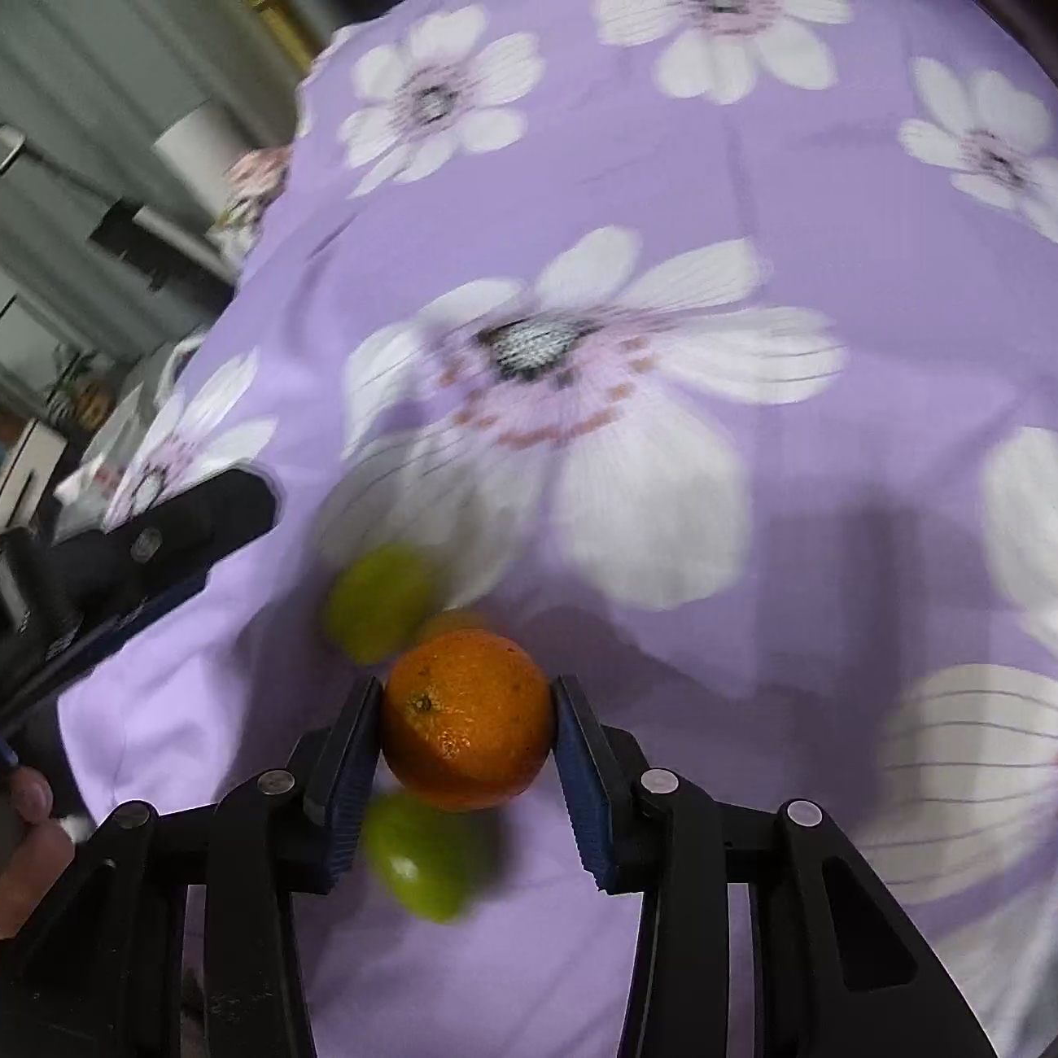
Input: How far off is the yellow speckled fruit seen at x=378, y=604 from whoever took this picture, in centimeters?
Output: Around 16.5 centimeters
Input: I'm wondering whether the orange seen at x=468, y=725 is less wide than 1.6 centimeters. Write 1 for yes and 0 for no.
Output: 0
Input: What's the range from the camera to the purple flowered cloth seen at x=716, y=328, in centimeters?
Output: Around 15.5 centimeters
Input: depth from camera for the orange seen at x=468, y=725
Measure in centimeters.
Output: Around 10.0 centimeters
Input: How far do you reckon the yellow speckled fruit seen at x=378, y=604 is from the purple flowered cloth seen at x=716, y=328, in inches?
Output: Around 6.2 inches
